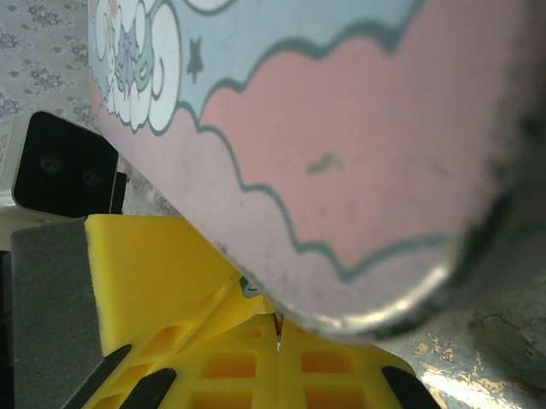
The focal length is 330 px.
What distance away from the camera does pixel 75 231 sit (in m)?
0.085

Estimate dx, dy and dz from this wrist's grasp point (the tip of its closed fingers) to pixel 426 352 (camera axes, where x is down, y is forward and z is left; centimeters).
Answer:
(0.8, 0.5, -4.4)

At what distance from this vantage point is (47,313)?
8.1cm

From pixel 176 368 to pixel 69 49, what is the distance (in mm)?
756

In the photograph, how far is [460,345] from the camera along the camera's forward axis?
3.52 inches

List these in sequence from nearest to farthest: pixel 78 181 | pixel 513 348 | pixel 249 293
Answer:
pixel 513 348
pixel 249 293
pixel 78 181

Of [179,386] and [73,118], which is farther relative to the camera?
[73,118]

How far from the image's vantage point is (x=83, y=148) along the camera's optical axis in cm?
15.1

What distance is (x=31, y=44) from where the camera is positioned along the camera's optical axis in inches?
23.63

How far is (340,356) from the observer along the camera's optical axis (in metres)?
0.071

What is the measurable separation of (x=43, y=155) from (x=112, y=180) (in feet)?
0.103

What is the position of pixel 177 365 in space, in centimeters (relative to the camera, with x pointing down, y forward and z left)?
(3.2, 6.6, 1.9)

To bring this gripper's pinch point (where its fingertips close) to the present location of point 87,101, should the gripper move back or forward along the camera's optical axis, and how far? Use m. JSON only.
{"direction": "forward", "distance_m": 0.556}

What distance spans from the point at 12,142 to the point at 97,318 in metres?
0.103

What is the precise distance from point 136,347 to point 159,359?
12 mm

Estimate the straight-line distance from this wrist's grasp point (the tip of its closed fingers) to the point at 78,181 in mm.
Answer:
114

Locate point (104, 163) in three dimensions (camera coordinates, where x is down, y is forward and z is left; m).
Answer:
(-0.020, 0.160, 0.082)

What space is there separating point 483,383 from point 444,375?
0.035ft

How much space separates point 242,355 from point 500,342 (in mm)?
63

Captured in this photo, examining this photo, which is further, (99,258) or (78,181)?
(78,181)

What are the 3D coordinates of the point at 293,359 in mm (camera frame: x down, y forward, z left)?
(31, 67, -4)

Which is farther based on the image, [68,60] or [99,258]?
[68,60]

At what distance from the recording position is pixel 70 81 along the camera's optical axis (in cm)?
63.3

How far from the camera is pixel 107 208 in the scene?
0.159 meters

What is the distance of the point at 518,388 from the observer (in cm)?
7.9

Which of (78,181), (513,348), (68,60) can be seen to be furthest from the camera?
(68,60)

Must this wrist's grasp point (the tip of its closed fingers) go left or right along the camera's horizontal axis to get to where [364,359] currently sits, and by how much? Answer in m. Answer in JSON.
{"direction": "right", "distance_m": 0.017}
